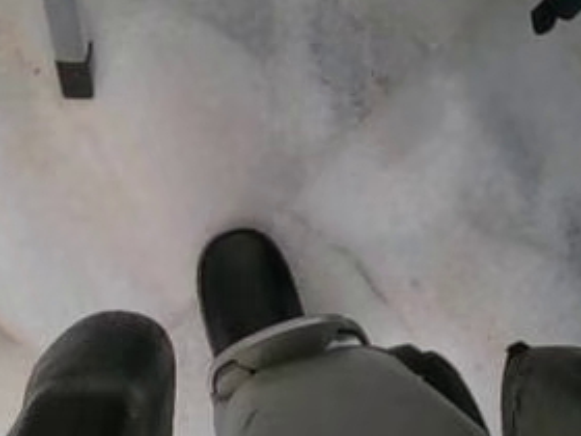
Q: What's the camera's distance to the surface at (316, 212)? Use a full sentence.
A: In camera coordinates, the surface at (316, 212) has a depth of 0.635 meters.
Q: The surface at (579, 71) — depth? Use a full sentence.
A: The surface at (579, 71) sits 0.646 meters from the camera.
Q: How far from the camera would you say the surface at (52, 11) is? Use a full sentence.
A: The distance from the camera to the surface at (52, 11) is 0.544 meters.
